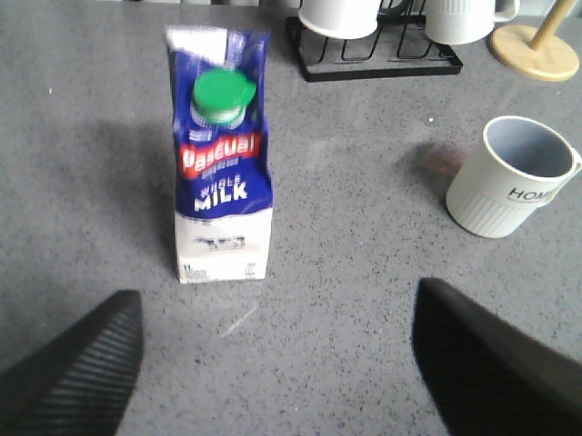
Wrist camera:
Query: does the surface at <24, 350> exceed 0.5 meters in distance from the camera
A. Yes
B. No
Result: B.
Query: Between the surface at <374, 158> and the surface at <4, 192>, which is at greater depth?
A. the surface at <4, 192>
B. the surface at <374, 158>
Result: B.
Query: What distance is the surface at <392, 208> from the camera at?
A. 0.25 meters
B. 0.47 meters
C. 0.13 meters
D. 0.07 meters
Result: B.
